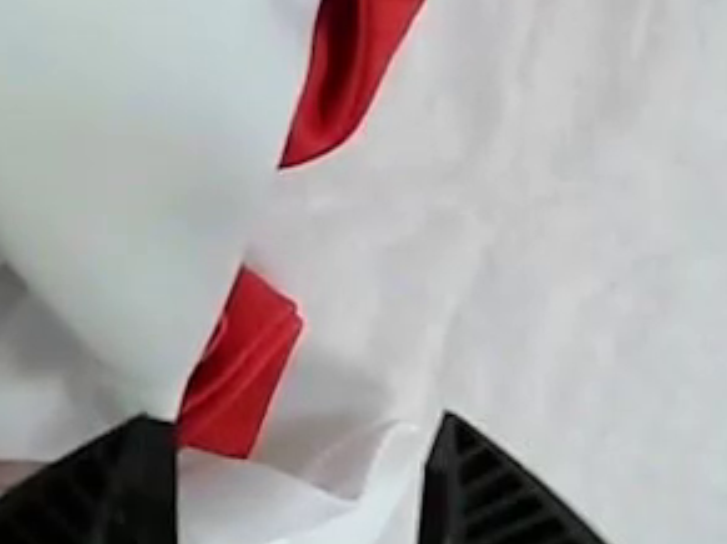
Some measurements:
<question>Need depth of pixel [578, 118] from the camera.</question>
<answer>0.164 metres</answer>
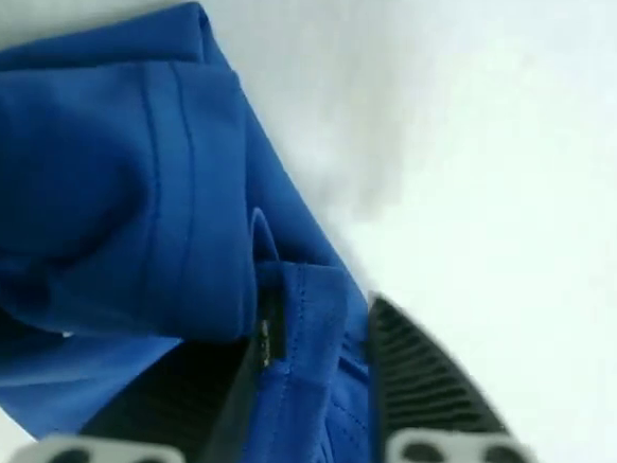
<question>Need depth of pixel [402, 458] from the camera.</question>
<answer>0.072 metres</answer>
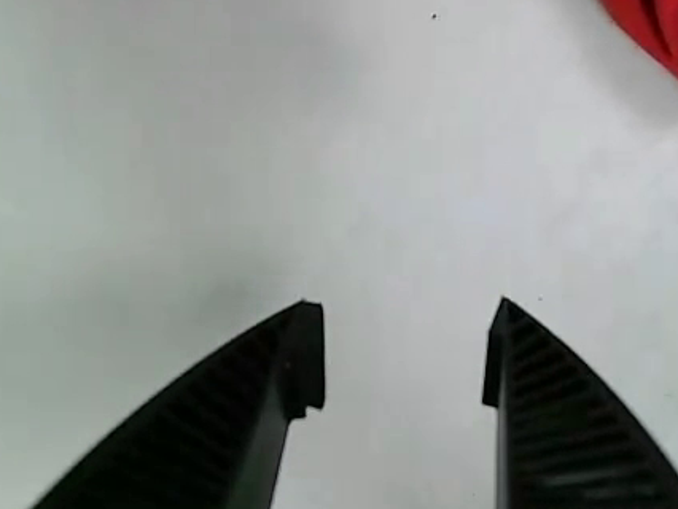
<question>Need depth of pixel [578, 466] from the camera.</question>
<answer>0.091 metres</answer>
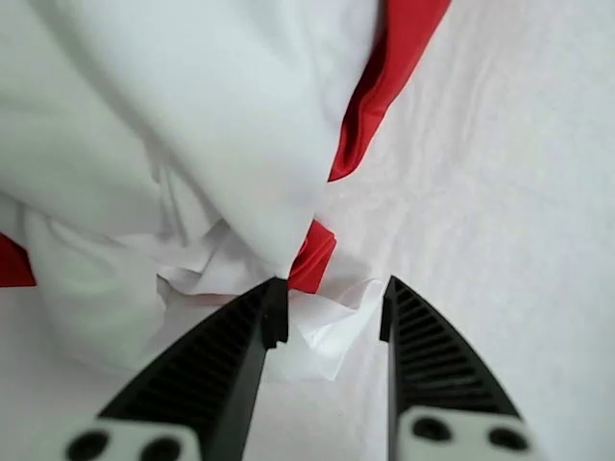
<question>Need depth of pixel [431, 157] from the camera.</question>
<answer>0.158 metres</answer>
